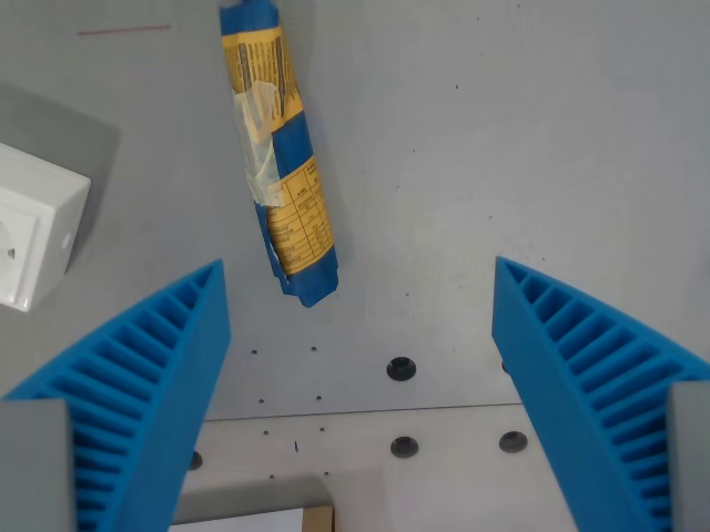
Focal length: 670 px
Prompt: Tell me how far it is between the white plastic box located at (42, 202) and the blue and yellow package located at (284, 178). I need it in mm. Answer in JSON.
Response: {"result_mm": 113}

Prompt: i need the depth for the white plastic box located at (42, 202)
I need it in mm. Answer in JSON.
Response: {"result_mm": 316}

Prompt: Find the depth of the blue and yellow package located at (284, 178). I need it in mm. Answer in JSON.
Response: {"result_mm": 323}

